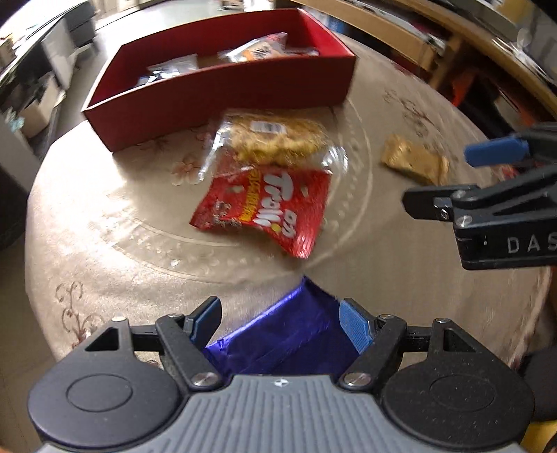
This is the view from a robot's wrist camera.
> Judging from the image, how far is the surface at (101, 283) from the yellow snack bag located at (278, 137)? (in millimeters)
186 millimeters
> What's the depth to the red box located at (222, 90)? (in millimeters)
210 millimeters
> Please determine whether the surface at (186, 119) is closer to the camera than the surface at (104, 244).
no
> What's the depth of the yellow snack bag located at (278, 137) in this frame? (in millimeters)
181 millimeters
